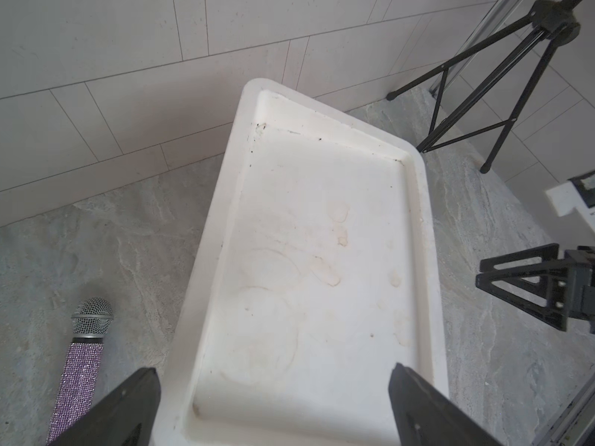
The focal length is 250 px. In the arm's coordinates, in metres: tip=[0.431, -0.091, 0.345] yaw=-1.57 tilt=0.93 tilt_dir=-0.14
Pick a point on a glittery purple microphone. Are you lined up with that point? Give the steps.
Glittery purple microphone: pixel (91, 318)
Where the gripper would land, going straight down: (254, 368)
Error right in the image: about -0.204 m
Error up in the image: about 0.055 m
Image right, in the arm's axes = (cos(yaw), sin(yaw)) = (cos(-1.57), sin(-1.57)) = (0.001, -1.000)
Image up, in the arm's axes = (-sin(yaw), cos(yaw)) = (1.000, 0.001)
Move = error right * image right + error up * image up = -0.204 * (0.001, -1.000) + 0.055 * (1.000, 0.001) = (0.055, 0.204) m
New position = tip + move = (0.431, -0.091) + (0.055, 0.204) = (0.486, 0.113) m
Length of the move = sqrt(0.055^2 + 0.204^2) = 0.211 m
Lined up (within 0.02 m)? 0.211 >= 0.02, so no
